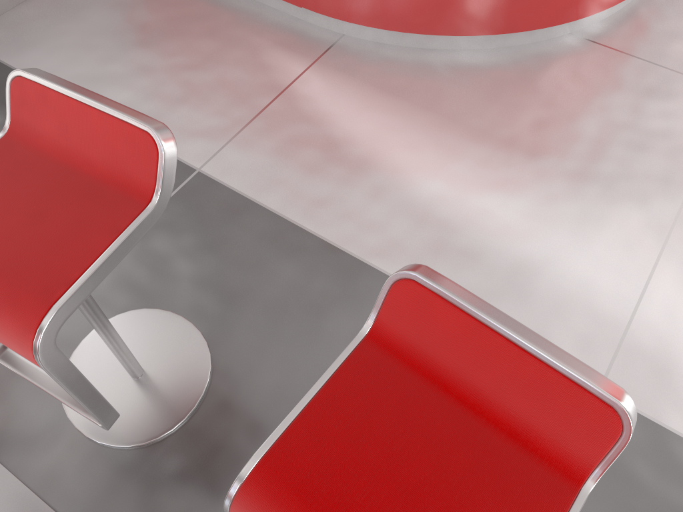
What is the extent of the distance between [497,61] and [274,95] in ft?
3.10

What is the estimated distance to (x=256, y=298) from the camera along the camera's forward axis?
1839 millimetres

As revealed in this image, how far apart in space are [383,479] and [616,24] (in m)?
2.51

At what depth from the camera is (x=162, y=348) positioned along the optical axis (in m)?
1.73

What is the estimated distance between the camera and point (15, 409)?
64.7 inches

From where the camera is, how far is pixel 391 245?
1.95m

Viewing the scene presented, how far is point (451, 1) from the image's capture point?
7.52 feet

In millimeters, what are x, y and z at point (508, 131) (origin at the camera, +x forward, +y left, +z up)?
(2244, -634, 472)

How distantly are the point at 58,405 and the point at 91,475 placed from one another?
0.23m

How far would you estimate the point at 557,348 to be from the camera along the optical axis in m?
0.83

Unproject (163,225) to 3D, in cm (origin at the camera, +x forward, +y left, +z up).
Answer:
(200, 60, 10)

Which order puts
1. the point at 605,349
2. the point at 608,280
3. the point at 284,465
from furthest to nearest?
1. the point at 608,280
2. the point at 605,349
3. the point at 284,465

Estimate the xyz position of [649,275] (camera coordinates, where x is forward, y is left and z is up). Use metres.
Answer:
(1.88, -0.98, -0.06)

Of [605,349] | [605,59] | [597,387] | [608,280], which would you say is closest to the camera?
[597,387]

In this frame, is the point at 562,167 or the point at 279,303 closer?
the point at 279,303

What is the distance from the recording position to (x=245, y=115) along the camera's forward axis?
2.30 metres

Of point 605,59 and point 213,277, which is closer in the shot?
point 213,277

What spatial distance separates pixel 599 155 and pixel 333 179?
3.22ft

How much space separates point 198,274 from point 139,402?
44 centimetres

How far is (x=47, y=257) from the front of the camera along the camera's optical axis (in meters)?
1.03

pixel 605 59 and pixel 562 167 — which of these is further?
pixel 605 59

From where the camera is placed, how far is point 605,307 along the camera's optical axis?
5.97 ft

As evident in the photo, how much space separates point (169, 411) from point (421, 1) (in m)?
1.76
